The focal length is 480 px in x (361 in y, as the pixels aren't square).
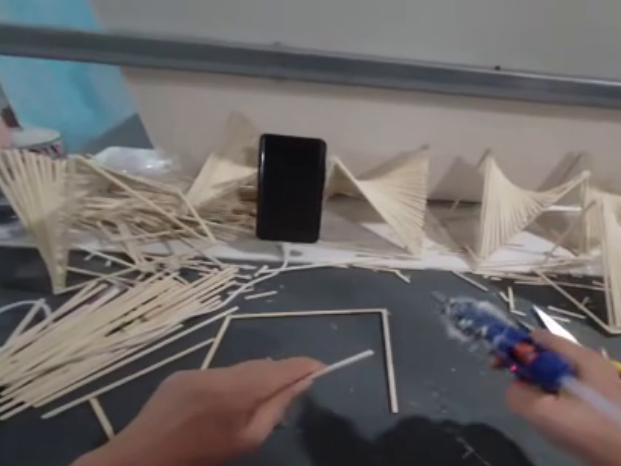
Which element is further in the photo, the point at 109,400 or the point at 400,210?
the point at 400,210

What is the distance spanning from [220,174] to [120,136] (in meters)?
0.574

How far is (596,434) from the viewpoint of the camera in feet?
0.746

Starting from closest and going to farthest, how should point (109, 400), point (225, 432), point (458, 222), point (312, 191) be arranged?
point (225, 432) < point (109, 400) < point (312, 191) < point (458, 222)

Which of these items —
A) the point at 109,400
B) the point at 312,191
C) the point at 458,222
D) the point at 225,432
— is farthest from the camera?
the point at 458,222

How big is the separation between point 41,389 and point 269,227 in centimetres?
30.5

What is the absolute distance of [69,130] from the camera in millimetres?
2272

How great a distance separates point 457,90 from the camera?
2.018 ft

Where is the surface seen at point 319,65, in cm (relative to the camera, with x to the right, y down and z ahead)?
(2.0, -25.5, 60.9)

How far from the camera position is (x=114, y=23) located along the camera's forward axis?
23.86 inches

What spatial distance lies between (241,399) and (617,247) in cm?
44.1

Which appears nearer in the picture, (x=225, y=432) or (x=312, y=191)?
(x=225, y=432)

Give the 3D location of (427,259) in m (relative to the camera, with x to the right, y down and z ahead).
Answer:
(0.155, 0.047, 0.615)

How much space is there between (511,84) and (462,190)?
0.196 m

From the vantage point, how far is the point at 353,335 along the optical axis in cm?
47.9

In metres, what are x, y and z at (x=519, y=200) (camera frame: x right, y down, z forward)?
(0.271, -0.057, 0.594)

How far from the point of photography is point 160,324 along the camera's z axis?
0.502 metres

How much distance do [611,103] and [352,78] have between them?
1.106 feet

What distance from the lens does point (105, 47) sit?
0.633 meters

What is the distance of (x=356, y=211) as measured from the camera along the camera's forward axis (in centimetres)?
74.1

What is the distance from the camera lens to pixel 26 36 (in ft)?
2.072

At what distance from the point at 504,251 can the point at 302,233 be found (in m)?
0.277
